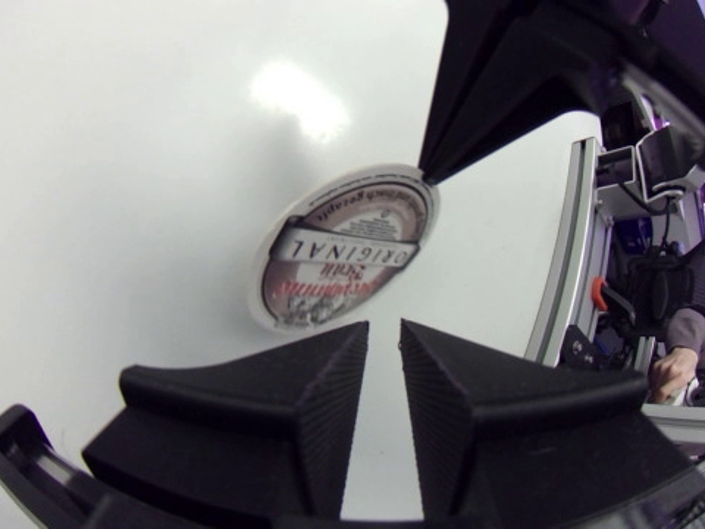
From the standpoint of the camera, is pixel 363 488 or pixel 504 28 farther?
pixel 363 488

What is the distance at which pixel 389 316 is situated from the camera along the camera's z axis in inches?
8.87

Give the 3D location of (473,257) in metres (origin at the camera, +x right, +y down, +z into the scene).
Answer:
(0.101, -0.005, 0.266)

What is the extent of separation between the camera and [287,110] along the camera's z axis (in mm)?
199

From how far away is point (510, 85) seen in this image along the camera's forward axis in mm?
85

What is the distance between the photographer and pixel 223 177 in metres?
0.18

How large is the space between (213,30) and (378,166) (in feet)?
0.57

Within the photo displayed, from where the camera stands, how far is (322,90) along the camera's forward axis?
21.1cm

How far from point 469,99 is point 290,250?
84mm

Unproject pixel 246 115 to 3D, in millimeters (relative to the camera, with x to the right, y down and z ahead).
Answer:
(-68, -91, 186)

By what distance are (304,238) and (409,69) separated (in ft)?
0.69

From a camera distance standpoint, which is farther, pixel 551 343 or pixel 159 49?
pixel 551 343

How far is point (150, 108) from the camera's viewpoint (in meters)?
0.16

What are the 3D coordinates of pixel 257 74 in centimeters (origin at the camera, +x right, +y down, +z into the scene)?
(-6.6, -12.4, 19.0)

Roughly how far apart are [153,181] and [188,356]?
99mm

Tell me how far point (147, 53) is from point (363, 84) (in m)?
0.16

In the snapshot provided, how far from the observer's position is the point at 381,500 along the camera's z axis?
0.21 m

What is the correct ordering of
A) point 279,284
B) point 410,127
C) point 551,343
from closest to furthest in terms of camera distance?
point 279,284
point 410,127
point 551,343

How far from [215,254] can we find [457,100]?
14.5 cm

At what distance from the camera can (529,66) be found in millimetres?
78

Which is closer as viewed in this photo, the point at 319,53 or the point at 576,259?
the point at 319,53

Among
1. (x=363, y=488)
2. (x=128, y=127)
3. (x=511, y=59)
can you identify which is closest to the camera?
(x=511, y=59)

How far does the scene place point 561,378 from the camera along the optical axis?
5.4 cm
